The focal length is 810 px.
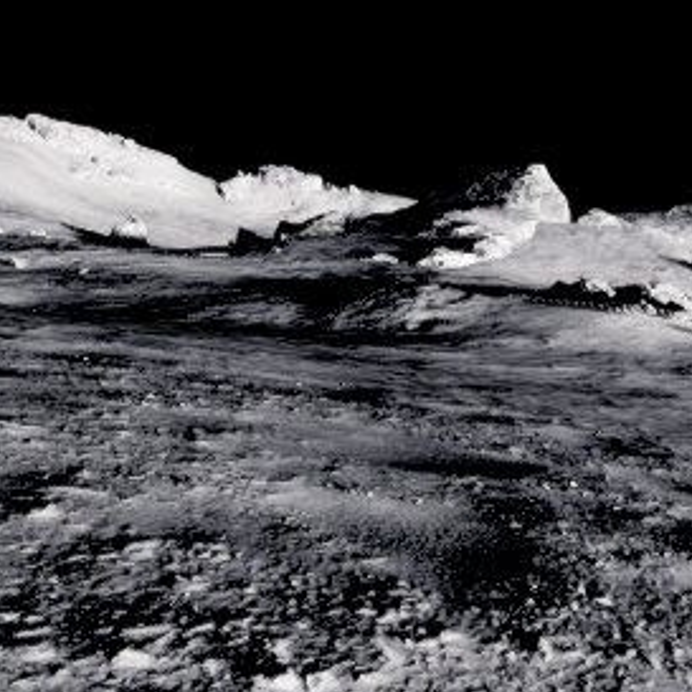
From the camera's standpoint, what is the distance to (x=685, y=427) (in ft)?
31.6

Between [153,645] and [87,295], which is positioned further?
[87,295]

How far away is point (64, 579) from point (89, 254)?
49301mm

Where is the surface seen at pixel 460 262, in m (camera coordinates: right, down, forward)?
(7.51, -5.46, 55.85)

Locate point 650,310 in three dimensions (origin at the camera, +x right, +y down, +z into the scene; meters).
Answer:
(10.83, -1.17, 30.08)

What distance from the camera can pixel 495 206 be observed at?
249 ft

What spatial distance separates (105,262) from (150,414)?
4330 cm

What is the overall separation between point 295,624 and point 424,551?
33.3 inches

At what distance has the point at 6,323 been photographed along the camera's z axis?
735 cm

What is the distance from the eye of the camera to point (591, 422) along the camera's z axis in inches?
320

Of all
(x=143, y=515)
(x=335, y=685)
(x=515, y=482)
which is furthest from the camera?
(x=515, y=482)

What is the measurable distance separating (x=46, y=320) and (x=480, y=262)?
51447 mm

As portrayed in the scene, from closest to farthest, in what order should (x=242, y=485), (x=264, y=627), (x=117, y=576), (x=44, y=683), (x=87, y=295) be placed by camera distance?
1. (x=44, y=683)
2. (x=264, y=627)
3. (x=117, y=576)
4. (x=242, y=485)
5. (x=87, y=295)

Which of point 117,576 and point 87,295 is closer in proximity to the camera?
point 117,576

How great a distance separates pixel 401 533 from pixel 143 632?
4.14 ft

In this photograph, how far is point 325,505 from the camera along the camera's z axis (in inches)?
116

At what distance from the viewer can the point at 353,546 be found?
253 cm

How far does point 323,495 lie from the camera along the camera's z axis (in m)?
3.07

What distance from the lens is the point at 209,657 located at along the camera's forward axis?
162cm

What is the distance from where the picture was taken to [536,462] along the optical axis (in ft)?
15.8

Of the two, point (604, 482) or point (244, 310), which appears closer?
point (604, 482)

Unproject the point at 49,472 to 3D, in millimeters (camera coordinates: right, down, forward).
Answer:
(-1017, 438, 2684)

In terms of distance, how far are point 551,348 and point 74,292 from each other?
770 inches
